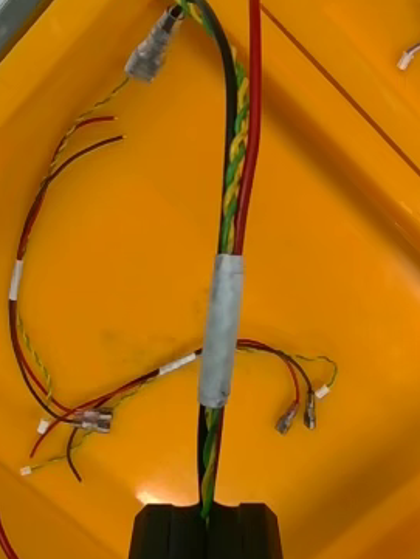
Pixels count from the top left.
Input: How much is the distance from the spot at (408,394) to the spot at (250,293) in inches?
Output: roughly 4.5 inches
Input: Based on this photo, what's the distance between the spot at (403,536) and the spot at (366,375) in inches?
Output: I get 3.8 inches.
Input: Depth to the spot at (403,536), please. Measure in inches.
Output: I'd estimate 14.5 inches.
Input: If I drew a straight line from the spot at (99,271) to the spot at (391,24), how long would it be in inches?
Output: Estimated: 7.9 inches.
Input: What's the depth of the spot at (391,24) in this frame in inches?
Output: Somewhere near 11.6 inches.
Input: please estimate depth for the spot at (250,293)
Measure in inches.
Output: The spot at (250,293) sits about 13.6 inches away.
